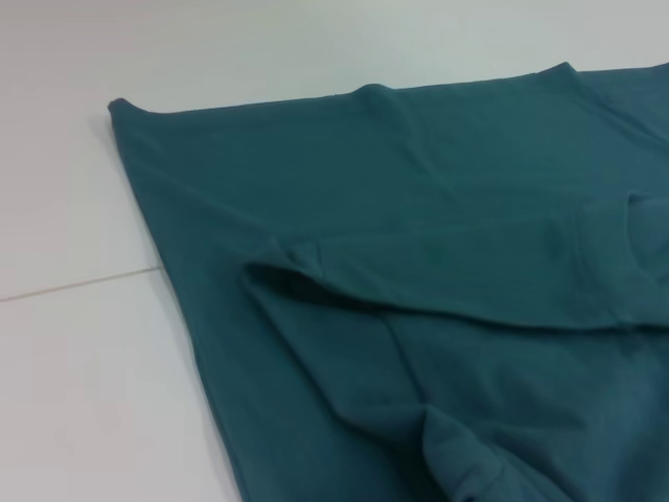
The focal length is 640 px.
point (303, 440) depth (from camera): 24 centimetres
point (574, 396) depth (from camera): 28 centimetres
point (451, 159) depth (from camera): 43 centimetres
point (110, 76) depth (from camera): 47 centimetres
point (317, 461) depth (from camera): 24 centimetres
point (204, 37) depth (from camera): 54 centimetres
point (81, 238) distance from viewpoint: 33 centimetres
